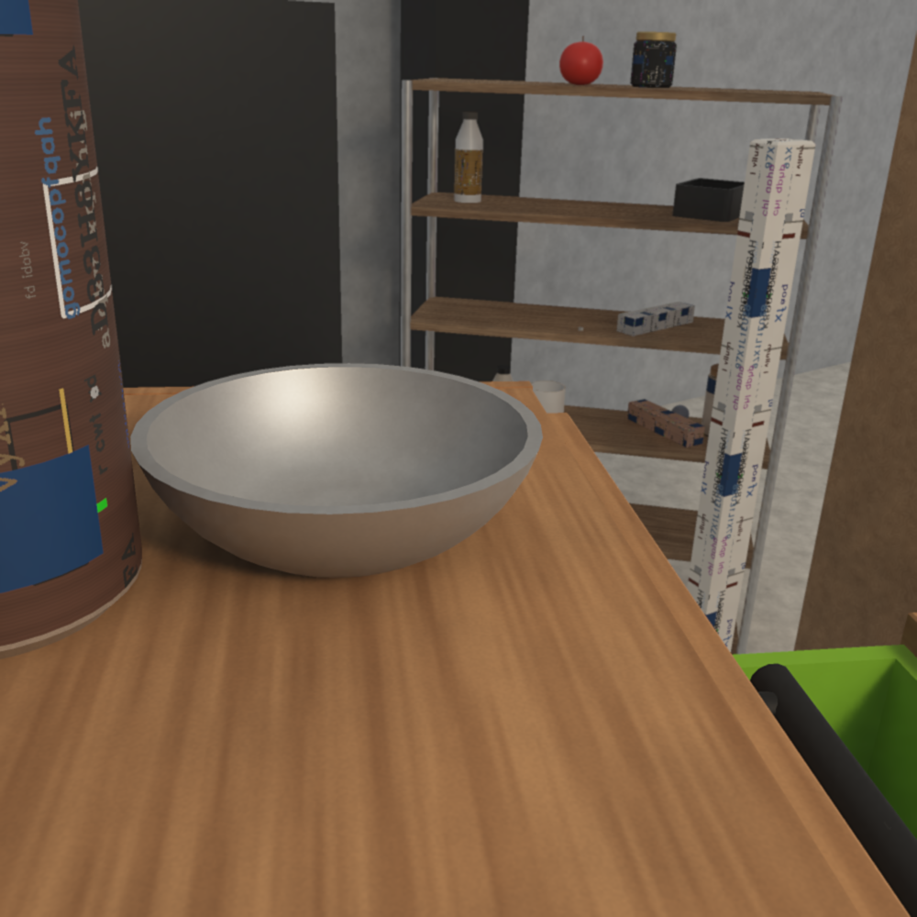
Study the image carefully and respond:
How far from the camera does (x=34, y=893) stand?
11.6 cm

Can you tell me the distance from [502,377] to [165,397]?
180.2 cm

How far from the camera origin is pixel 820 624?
1.361 metres

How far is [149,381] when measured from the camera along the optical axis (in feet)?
3.115

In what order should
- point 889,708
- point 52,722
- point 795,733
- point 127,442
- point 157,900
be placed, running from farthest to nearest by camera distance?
point 889,708
point 795,733
point 127,442
point 52,722
point 157,900

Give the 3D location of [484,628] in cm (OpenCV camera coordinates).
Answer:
(0.5, 3.1, 17.3)

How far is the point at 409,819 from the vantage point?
0.129m

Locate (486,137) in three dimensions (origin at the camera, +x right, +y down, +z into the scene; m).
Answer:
(0.071, -0.813, 2.403)

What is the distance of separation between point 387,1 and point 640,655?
2.603 meters

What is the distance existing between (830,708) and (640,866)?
257mm

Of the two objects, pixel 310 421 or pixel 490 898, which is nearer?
pixel 490 898

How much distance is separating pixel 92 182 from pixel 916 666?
316 millimetres

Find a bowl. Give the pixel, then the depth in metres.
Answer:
[336, 462], 0.226 metres

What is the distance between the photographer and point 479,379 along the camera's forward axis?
265.9 centimetres

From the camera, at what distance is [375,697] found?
154 millimetres

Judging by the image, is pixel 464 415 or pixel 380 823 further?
pixel 464 415

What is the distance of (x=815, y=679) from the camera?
34.4 cm

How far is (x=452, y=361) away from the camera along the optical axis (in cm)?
259.3
